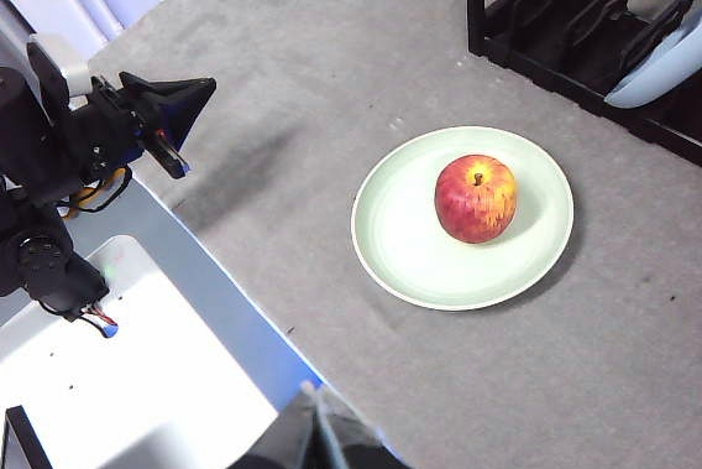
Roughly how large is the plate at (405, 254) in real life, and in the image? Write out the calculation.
Real size: about 19.9 cm
Edge pixels: (351, 219), (574, 219)
Apparent size = 574 - 351 = 223 px
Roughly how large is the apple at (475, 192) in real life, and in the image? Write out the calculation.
Real size: about 7.8 cm
Edge pixels: (475, 154), (475, 243)
Apparent size = 243 - 154 = 89 px
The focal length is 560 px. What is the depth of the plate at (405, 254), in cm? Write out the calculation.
Distance = focal length * real size / apparent size = 560 * 19.9 / 223 = 50.0 cm
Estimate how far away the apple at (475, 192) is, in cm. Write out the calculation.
Distance = focal length * real size / apparent size = 560 * 7.8 / 89 = 49.1 cm
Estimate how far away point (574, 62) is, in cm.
56.4
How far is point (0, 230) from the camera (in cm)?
43.6
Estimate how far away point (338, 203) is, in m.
0.588
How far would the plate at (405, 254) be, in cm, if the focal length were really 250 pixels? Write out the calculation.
Distance = focal length * real size / apparent size = 250 * 19.9 / 223 = 22.3 cm
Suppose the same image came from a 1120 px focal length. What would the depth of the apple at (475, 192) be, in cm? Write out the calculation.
Distance = focal length * real size / apparent size = 1120 * 7.8 / 89 = 98.2 cm
